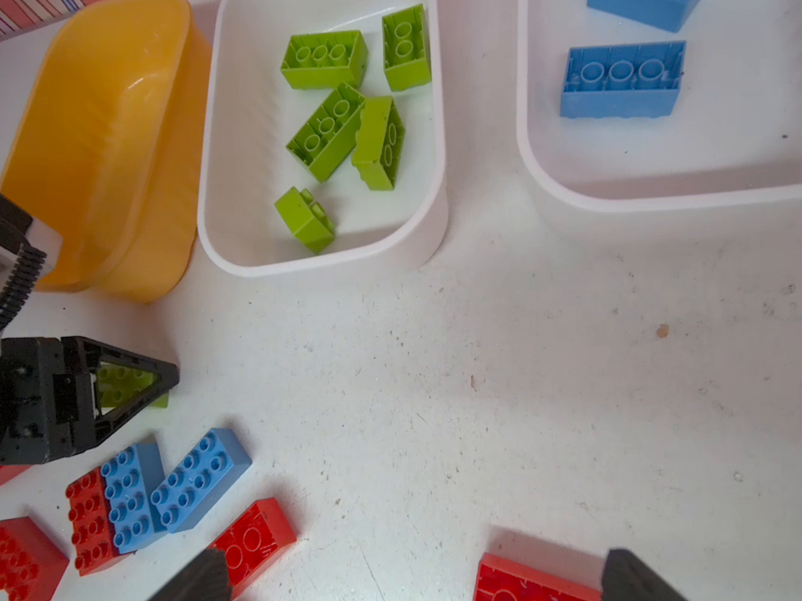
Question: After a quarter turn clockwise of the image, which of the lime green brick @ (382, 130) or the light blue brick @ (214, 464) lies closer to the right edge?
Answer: the lime green brick

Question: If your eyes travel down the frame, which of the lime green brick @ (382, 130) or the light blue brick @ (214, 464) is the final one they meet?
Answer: the light blue brick

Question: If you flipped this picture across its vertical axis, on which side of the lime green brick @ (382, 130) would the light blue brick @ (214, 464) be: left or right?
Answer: right

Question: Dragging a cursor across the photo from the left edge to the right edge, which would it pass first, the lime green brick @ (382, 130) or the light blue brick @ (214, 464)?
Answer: the light blue brick

